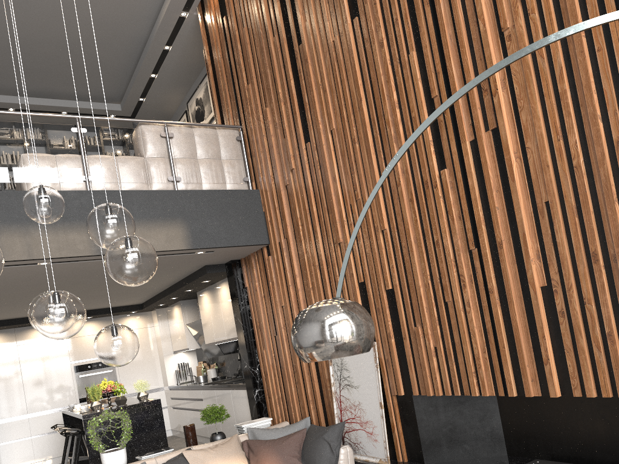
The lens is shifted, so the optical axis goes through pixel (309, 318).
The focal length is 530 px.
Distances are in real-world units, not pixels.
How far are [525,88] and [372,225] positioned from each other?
1547 millimetres

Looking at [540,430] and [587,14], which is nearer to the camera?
[587,14]

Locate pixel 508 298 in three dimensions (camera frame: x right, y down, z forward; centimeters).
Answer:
(120, -12, 318)

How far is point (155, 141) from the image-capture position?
17.3 ft

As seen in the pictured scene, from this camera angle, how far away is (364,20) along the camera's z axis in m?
3.97

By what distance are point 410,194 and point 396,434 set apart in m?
1.90

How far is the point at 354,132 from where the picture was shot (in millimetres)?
4227

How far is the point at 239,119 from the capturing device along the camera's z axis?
233 inches

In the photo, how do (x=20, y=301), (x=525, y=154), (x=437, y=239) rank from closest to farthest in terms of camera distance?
(x=525, y=154) < (x=437, y=239) < (x=20, y=301)

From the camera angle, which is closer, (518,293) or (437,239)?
(518,293)

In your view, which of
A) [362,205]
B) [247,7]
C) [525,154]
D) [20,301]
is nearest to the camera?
[525,154]

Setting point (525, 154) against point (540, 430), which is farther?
point (540, 430)

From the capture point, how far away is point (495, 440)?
3964mm

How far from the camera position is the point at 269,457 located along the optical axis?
174 inches

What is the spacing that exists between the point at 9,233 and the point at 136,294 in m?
3.44

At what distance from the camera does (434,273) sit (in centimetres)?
370

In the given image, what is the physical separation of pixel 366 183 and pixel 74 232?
261cm

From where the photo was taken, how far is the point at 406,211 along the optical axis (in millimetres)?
3837

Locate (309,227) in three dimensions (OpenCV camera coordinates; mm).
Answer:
(3, -851, 4967)

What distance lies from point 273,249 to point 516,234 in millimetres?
2976

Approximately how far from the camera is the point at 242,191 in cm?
561

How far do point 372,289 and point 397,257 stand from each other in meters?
0.41

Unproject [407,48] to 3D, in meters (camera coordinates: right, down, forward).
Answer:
(0.68, -1.86, 3.66)
